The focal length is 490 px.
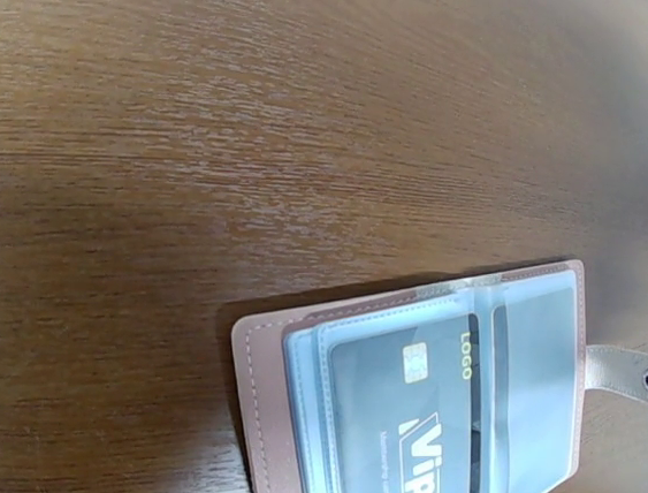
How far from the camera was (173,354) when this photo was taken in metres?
0.114

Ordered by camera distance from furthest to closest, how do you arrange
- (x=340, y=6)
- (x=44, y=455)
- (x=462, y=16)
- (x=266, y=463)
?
(x=462, y=16) → (x=340, y=6) → (x=266, y=463) → (x=44, y=455)

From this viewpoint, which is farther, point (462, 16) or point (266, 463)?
point (462, 16)

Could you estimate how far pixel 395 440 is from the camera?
13.6 centimetres

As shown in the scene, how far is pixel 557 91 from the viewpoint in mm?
194

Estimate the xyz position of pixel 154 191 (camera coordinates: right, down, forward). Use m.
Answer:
(-0.041, -0.014, 0.114)

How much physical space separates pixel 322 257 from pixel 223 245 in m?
0.028

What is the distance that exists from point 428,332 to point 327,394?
3.8 cm

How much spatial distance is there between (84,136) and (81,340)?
0.049 meters

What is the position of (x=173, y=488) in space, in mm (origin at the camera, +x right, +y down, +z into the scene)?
(-40, 62, 110)

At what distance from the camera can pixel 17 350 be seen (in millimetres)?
95

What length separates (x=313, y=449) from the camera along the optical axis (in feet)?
0.409

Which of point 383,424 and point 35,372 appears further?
point 383,424

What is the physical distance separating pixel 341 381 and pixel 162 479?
5.5 cm

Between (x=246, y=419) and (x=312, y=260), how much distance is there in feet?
0.151

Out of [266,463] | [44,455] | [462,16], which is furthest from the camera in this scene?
[462,16]

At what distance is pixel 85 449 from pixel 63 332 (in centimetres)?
3.0

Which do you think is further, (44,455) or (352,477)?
(352,477)

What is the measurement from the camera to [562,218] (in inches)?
7.41

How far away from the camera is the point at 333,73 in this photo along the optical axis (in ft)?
0.457

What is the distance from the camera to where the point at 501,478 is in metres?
0.158

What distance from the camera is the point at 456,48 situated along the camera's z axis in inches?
6.47

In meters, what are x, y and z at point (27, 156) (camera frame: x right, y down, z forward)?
(-0.071, -0.023, 0.099)
